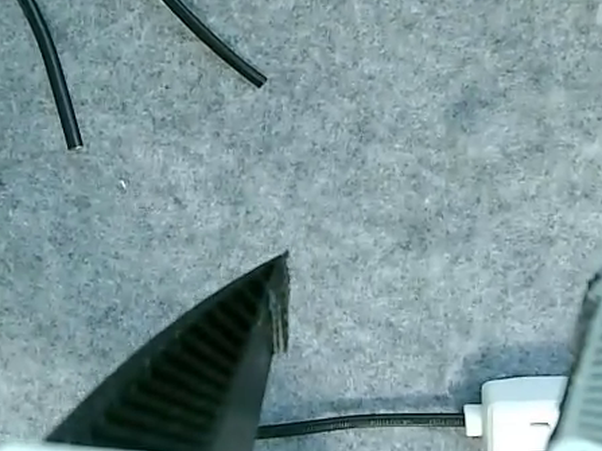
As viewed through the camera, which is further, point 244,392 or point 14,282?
point 14,282

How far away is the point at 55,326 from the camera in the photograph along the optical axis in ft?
0.99

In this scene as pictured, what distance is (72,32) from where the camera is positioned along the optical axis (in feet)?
0.90

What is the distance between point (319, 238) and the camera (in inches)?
10.20

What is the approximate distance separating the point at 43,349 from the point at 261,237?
0.13m

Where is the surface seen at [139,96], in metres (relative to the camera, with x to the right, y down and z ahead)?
(-0.072, -0.057, 0.271)

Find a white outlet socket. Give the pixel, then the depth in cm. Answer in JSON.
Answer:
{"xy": [516, 418], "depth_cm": 23.3}

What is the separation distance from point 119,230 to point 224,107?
77mm

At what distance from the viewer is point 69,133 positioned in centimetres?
28.3

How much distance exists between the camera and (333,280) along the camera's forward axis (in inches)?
10.26

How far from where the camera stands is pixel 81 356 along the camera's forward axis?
11.79 inches

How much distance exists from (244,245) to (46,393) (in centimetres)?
13.0

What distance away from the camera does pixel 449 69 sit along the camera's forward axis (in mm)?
234

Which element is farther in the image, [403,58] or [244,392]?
[403,58]

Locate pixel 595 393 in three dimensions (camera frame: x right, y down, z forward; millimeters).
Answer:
(42, 24, 88)

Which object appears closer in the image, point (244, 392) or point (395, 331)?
point (244, 392)

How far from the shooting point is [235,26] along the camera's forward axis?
0.834ft

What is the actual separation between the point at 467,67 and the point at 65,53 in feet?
0.59
